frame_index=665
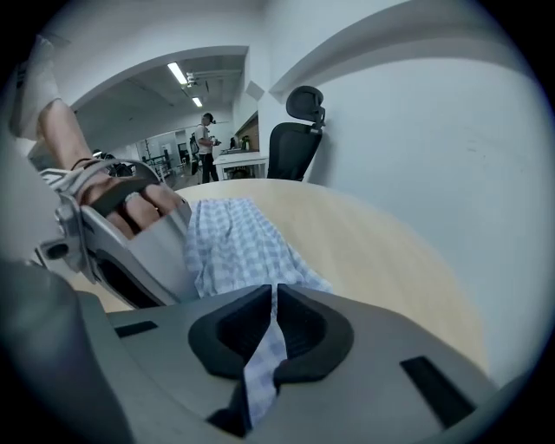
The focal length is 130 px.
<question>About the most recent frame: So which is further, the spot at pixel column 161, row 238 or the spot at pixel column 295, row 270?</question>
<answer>spot at pixel column 295, row 270</answer>
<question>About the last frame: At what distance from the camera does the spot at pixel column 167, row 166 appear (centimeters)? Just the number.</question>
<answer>414.8</answer>
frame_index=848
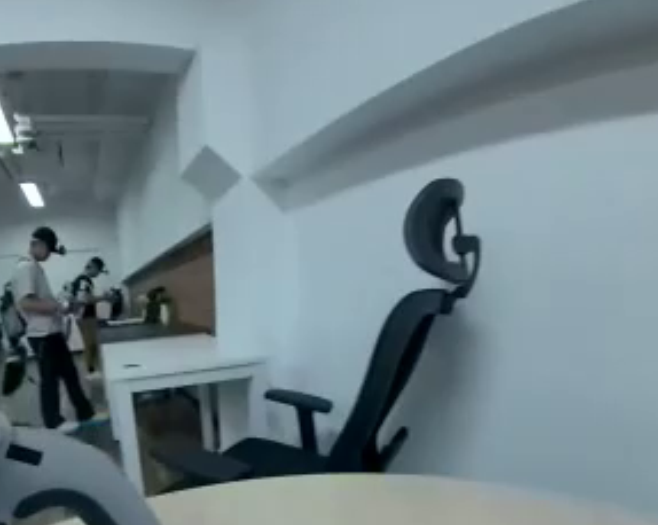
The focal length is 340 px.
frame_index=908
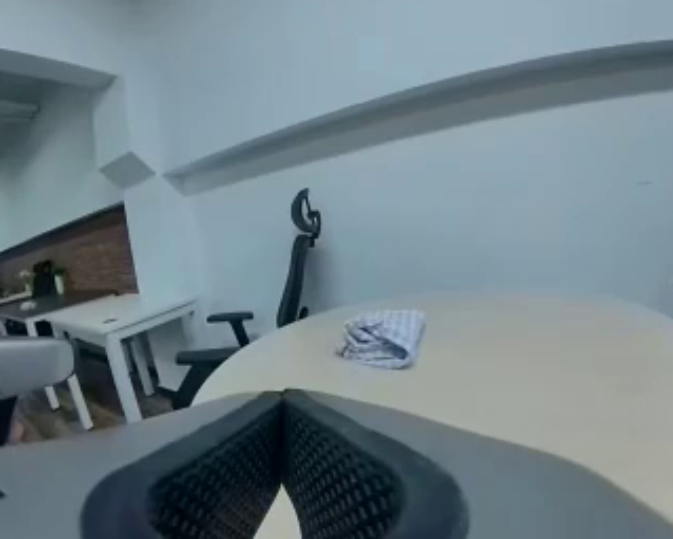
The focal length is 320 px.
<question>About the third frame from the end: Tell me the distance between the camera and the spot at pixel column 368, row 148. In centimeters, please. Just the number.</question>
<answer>52.4</answer>
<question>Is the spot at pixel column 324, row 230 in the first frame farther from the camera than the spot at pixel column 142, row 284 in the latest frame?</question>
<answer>No.</answer>
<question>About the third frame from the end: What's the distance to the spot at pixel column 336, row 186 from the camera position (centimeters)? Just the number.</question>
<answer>79.5</answer>
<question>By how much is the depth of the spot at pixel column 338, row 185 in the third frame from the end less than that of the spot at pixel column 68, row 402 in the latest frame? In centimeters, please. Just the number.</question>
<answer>100.8</answer>
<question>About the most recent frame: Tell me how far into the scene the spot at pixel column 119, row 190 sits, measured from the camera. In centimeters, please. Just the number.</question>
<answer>190.5</answer>
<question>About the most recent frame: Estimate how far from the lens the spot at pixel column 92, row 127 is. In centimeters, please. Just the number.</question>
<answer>192.8</answer>
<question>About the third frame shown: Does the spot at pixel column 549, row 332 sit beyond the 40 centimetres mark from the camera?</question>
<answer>Yes.</answer>
